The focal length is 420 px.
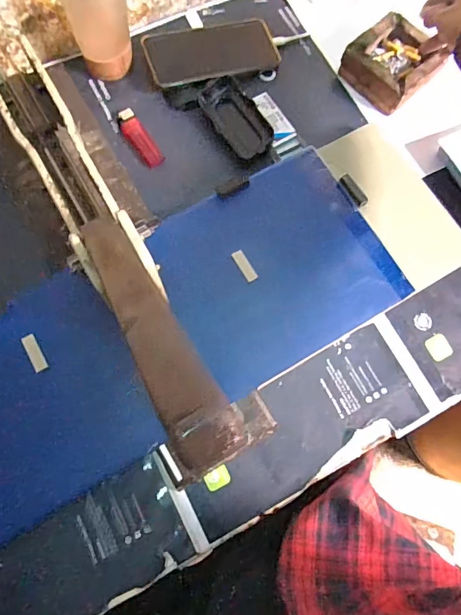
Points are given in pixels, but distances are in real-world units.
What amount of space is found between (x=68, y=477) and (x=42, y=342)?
143 millimetres

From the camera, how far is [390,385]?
1.515ft

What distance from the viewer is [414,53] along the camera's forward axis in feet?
1.80

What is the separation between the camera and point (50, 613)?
0.39m

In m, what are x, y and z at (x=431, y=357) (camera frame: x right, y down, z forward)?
(0.225, 0.056, 0.472)

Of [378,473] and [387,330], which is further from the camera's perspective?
[378,473]

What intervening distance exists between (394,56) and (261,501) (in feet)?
1.86

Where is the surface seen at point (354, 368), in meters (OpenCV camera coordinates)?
(0.137, 0.067, 0.465)

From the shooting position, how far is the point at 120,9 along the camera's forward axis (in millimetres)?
491

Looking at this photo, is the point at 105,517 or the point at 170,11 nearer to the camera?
the point at 105,517

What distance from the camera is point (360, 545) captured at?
0.39 meters

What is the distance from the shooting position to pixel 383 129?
551mm

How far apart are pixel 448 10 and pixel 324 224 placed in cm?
23.8

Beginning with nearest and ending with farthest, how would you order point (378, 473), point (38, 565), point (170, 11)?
point (38, 565)
point (170, 11)
point (378, 473)

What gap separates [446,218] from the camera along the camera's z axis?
0.49 meters

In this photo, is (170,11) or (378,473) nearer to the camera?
(170,11)

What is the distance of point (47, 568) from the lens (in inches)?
15.84

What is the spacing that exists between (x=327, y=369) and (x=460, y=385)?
149mm

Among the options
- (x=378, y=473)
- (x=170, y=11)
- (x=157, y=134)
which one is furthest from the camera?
(x=378, y=473)

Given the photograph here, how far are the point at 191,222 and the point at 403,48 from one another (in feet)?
1.21

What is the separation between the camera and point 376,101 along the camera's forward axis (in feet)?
1.82

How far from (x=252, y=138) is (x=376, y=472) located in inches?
40.72

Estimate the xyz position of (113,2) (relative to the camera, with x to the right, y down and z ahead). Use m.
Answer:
(-0.134, -0.348, 0.481)
